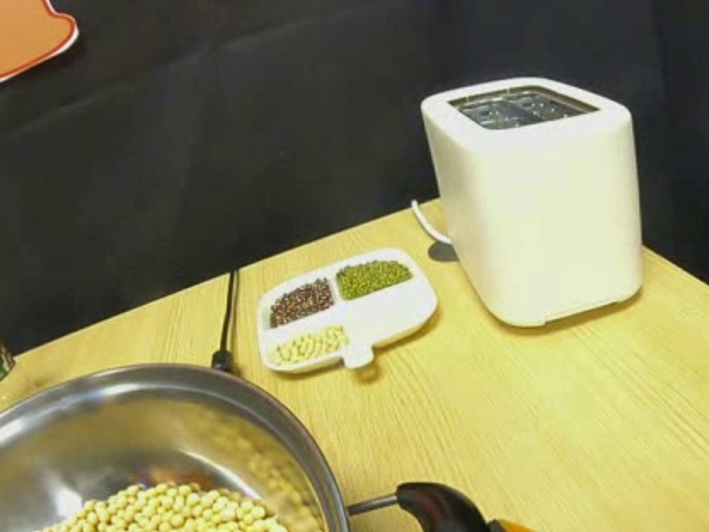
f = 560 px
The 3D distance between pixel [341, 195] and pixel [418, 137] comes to 12.9 cm.
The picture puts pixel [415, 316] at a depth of 40.1 cm.
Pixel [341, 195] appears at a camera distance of 69.0 cm.
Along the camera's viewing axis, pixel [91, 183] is 60.9 cm out.
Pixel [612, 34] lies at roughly 64.5 cm from the camera.
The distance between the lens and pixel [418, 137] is 67.6 cm.
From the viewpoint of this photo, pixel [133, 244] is 65.4 cm away.
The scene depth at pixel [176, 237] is 66.4 cm.
